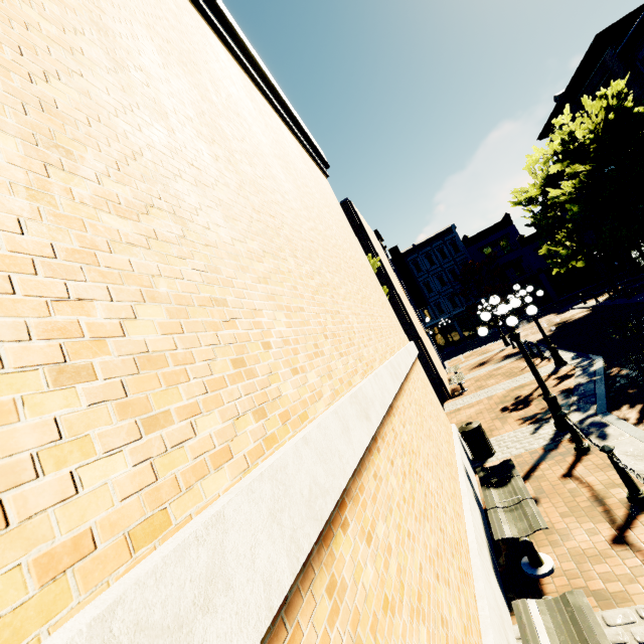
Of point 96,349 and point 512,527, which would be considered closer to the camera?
point 96,349

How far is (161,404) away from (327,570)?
115 cm

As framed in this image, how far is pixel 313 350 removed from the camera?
2.68m

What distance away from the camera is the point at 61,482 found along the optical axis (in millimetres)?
809

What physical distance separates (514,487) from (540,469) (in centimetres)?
183

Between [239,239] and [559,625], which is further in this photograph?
[559,625]

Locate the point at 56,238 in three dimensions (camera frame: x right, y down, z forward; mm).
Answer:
(-909, -285, 1104)

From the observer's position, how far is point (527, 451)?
7.77 m

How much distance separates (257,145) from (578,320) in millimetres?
24489

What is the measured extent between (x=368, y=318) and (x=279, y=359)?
3.68 metres

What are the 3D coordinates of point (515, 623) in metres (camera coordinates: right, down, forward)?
(2.40, 3.74, 4.00)

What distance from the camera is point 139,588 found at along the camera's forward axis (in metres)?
0.76

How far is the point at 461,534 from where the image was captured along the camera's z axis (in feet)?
14.0

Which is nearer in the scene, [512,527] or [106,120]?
[106,120]

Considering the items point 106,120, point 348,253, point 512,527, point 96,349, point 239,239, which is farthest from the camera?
point 348,253

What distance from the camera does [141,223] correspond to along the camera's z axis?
152cm

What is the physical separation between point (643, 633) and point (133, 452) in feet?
17.3

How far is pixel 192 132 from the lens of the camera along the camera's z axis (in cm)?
256

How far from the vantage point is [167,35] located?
3.11m

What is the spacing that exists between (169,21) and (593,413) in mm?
11111

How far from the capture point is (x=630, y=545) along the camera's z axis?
4305mm

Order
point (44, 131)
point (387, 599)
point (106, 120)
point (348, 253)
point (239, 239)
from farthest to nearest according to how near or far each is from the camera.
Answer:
1. point (348, 253)
2. point (239, 239)
3. point (387, 599)
4. point (106, 120)
5. point (44, 131)

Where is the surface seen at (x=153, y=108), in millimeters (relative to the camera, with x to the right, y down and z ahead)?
(-1134, -1438, 2166)
